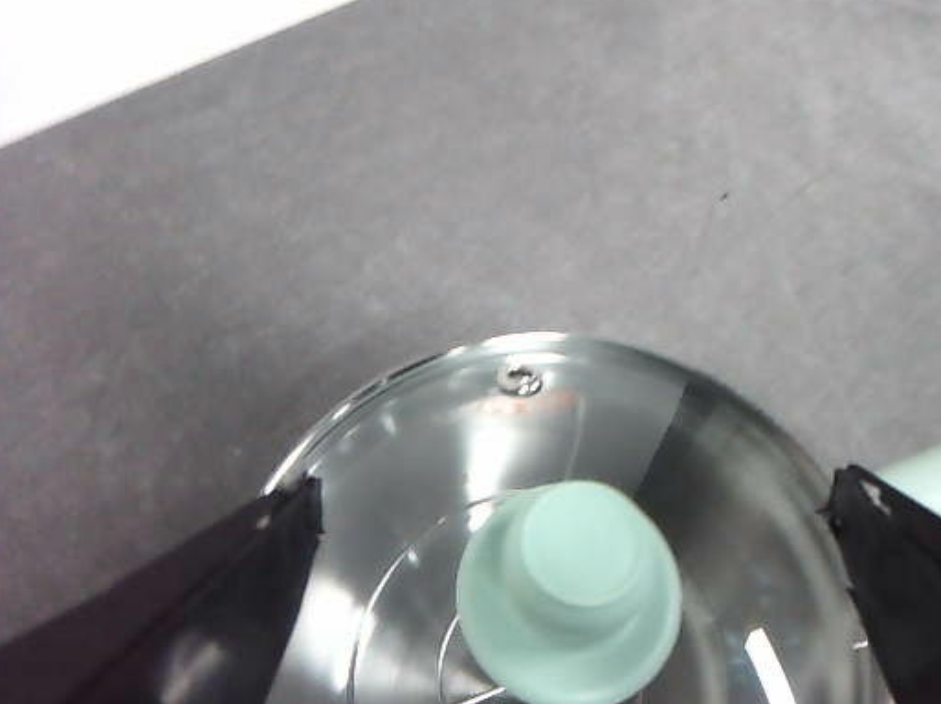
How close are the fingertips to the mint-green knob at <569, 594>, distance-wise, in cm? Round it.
approximately 5 centimeters

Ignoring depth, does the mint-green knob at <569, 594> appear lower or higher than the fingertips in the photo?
lower

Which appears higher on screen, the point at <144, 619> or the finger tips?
the finger tips

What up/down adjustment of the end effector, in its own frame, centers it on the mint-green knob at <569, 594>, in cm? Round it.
4 centimeters down

